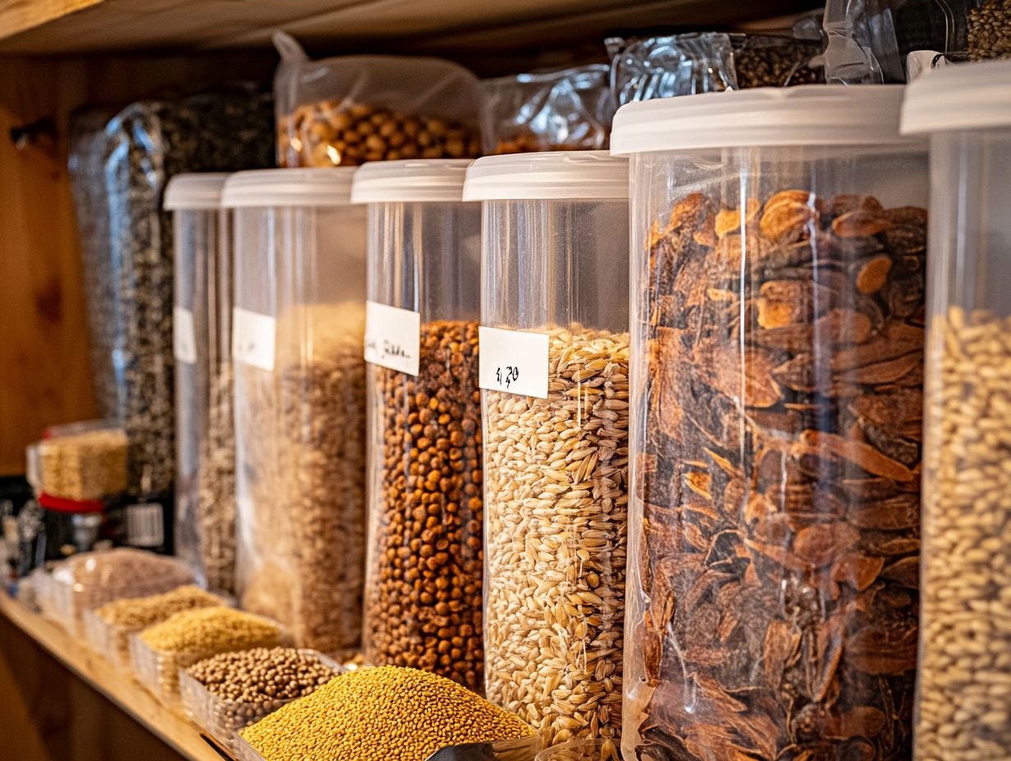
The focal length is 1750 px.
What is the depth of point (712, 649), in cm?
71.7
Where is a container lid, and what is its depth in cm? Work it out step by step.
Pixel: (762, 118)
Opposite edges: (614, 127), (898, 109)
Size in the image = √((898 − 614)² + (127 − 109)²) = 285 px
Real size ≈ 11.0 cm
Distance = focal length × real size ÷ size in the image = 1750 × 11.0 ÷ 285 = 67.5 cm
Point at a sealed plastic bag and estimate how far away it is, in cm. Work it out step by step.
Pixel: (146, 251)
Opposite edges: (127, 487), (170, 102)
Size in the image = √((170 − 127)² + (487 − 102)²) = 387 px
Real size ≈ 27.3 cm
Distance = focal length × real size ÷ size in the image = 1750 × 27.3 ÷ 387 = 123.4 cm
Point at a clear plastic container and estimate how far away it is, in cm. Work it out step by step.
Pixel: (553, 435)
Opposite edges: (553, 156), (557, 742)
Size in the image = √((557 − 553)² + (742 − 156)²) = 586 px
Real size ≈ 27.0 cm
Distance = focal length × real size ÷ size in the image = 1750 × 27.0 ÷ 586 = 80.6 cm
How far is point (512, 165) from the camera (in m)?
0.810
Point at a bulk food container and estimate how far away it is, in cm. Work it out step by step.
Pixel: (775, 425)
Opposite edges: (770, 758), (779, 91)
Size in the image = √((779 − 770)² + (758 − 91)²) = 667 px
Real size ≈ 26.4 cm
Distance = focal length × real size ÷ size in the image = 1750 × 26.4 ÷ 667 = 69.3 cm
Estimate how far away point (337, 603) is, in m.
1.019
